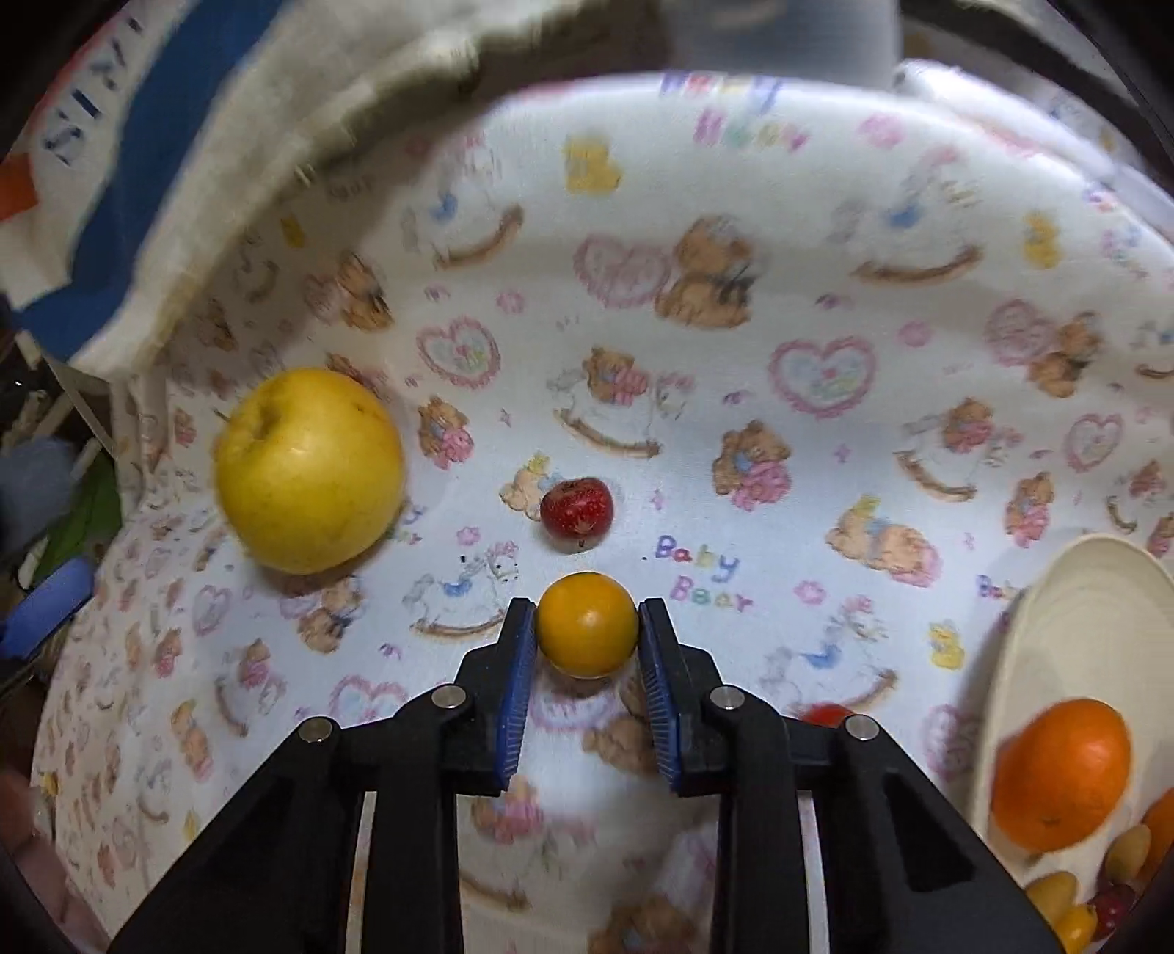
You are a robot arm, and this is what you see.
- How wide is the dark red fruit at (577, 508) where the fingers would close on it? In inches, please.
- Around 1.0 in across.
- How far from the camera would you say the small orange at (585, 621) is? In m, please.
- I'd say 0.110 m.
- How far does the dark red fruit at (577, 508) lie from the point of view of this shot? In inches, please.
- I'd say 5.7 in.
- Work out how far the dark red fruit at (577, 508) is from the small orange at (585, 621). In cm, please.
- About 4.5 cm.
